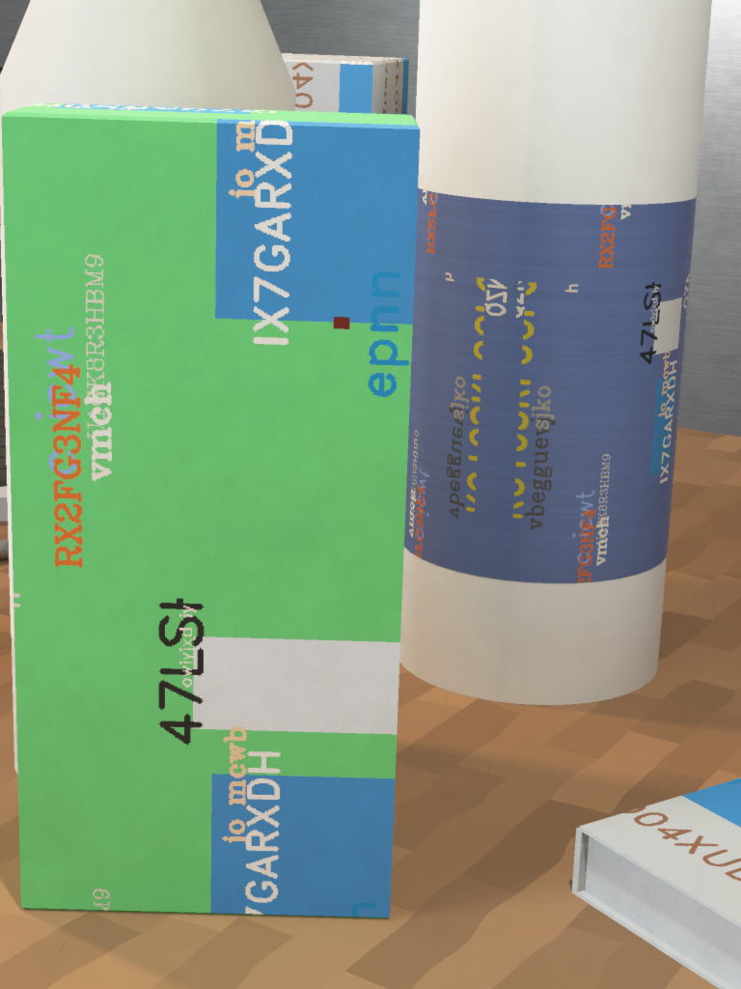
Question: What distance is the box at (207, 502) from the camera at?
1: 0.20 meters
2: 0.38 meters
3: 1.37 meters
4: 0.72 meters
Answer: 2

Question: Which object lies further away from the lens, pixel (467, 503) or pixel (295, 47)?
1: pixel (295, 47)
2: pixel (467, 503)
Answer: 1

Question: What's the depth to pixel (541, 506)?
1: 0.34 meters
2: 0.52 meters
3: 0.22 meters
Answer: 2

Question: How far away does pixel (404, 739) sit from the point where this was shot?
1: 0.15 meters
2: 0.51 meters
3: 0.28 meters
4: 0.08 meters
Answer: 2

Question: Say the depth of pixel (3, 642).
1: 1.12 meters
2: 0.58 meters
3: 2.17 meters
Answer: 2

